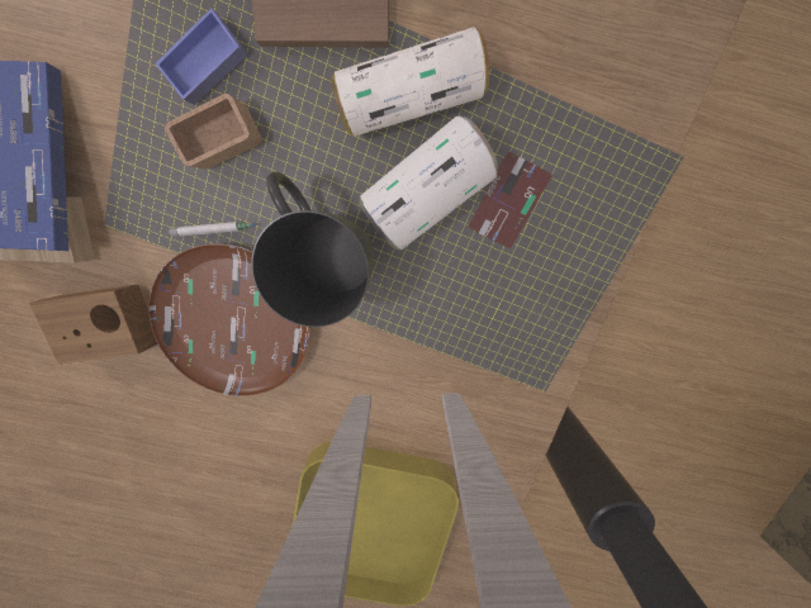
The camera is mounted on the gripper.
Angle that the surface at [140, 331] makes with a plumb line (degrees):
0°
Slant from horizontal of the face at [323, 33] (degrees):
1°
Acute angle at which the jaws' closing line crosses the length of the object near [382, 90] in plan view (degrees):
14°
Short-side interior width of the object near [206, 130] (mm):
33 millimetres
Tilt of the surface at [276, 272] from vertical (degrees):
4°
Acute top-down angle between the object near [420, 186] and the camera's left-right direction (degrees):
37°
